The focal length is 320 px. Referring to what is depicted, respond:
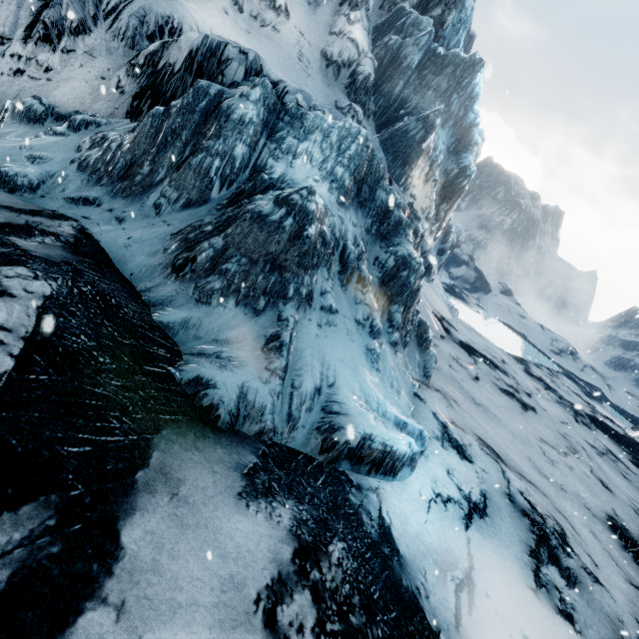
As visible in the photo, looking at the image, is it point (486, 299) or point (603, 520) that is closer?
point (603, 520)

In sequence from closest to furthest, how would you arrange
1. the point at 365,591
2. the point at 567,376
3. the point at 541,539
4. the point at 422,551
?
the point at 365,591 < the point at 422,551 < the point at 541,539 < the point at 567,376

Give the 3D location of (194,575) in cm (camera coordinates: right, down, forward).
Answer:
(-117, 240, 299)

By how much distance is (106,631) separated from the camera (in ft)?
8.00

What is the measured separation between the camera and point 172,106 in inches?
297

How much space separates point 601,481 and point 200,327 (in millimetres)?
15730

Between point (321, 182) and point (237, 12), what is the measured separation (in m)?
12.6

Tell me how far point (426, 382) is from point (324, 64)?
60.0 feet

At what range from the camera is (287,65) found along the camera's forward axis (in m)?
15.5

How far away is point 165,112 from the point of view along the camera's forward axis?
7539mm

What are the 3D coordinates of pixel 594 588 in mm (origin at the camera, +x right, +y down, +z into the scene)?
(5909, 5780, 6863)

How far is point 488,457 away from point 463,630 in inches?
185

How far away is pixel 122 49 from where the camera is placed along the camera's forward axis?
9.22 metres

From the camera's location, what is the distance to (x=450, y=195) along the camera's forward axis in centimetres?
2408

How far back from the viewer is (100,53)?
880 cm

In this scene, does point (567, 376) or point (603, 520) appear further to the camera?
point (567, 376)

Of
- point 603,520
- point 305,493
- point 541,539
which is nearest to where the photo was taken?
point 305,493

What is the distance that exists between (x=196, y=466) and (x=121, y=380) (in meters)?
1.40

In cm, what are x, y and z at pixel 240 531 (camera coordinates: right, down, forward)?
(-87, 232, 349)

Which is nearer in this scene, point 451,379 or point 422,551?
point 422,551

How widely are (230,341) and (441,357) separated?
425 inches

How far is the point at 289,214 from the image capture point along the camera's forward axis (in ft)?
21.2

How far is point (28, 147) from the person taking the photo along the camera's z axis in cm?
722
